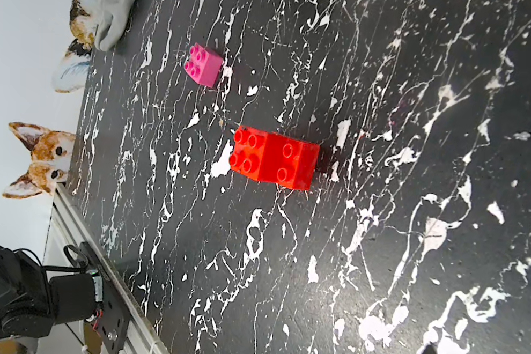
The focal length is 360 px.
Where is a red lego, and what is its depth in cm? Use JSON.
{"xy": [275, 159], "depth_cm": 25.1}
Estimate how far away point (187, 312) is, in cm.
39.2
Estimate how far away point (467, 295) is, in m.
0.20
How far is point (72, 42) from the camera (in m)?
0.69
